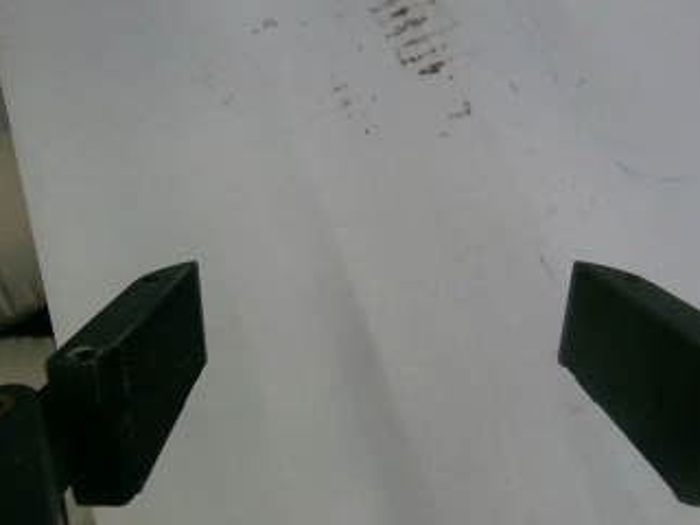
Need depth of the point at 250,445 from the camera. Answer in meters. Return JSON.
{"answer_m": 0.212}
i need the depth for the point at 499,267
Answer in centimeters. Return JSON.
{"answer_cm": 23.7}
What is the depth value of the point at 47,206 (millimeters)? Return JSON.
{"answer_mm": 250}
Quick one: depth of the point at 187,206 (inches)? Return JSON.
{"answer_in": 9.8}
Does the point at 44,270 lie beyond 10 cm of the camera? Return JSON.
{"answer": true}
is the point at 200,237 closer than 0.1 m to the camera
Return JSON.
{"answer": false}
